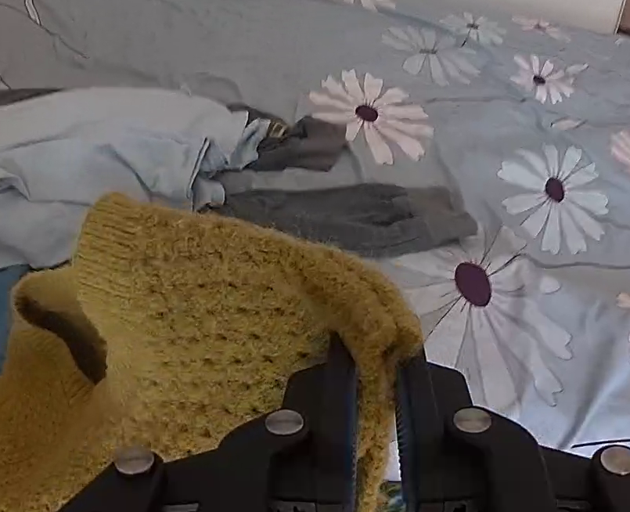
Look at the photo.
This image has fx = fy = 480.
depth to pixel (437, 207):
520 millimetres
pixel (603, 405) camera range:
333 millimetres
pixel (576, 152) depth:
613 millimetres
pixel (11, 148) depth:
408 millimetres
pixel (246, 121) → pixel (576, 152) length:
472 millimetres
